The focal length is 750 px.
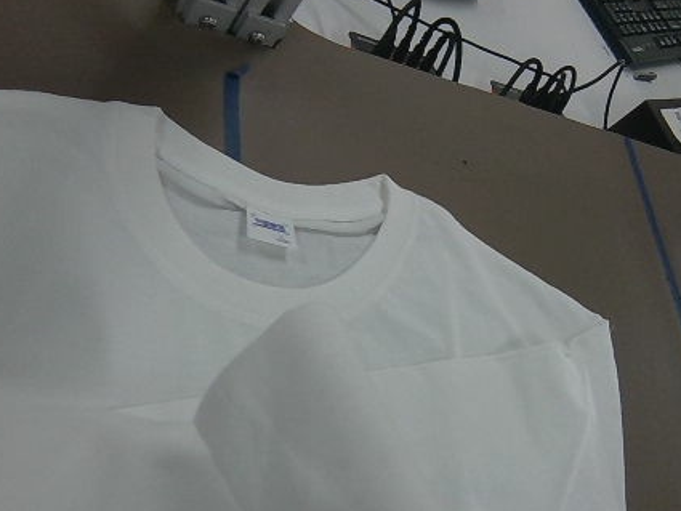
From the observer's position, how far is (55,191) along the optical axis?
0.377 m

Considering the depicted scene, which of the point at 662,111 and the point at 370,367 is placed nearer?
the point at 370,367

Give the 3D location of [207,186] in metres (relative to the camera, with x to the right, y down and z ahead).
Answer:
(-0.074, -0.038, 0.424)

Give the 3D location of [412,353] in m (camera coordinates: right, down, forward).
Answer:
(0.043, 0.059, 0.443)

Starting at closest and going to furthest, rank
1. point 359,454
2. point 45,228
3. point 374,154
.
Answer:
point 359,454 < point 45,228 < point 374,154

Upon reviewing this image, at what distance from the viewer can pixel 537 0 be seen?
950 millimetres

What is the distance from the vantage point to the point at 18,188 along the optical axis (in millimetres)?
368

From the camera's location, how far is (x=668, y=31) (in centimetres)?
107.2

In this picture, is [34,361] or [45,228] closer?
[34,361]

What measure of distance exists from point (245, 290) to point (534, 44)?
628 millimetres

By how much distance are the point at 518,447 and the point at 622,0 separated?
0.811 m

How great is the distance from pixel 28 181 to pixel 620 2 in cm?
91.2

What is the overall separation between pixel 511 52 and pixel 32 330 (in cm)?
67.4

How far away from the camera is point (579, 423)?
0.485 meters

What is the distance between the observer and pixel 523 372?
18.96 inches

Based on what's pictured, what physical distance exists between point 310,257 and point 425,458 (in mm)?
133

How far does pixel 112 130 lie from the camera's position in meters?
0.410

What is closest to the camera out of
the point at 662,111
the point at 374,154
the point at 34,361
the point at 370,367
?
the point at 34,361

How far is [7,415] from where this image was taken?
317 millimetres

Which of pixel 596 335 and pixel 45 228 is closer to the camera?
pixel 45 228

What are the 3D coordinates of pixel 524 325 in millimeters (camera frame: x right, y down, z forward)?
(126, 48, 503)

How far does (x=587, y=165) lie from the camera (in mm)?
638

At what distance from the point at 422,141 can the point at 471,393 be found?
0.189 m
